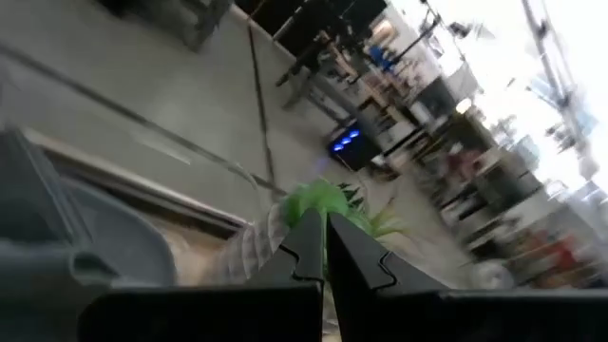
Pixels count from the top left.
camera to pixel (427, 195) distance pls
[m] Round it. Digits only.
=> 4.2
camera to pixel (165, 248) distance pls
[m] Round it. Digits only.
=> 0.3
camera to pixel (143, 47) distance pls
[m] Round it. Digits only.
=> 2.2
